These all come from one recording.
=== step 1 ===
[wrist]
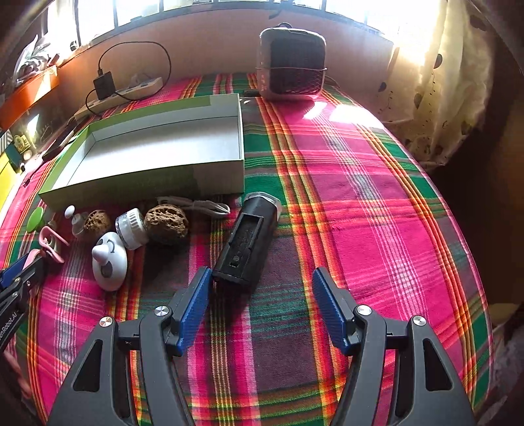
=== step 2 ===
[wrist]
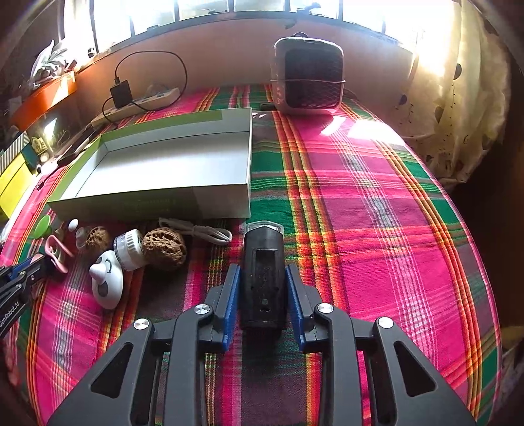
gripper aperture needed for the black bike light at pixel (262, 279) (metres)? 0.025 m.
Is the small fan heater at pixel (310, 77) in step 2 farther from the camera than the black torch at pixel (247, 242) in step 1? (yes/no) Yes.
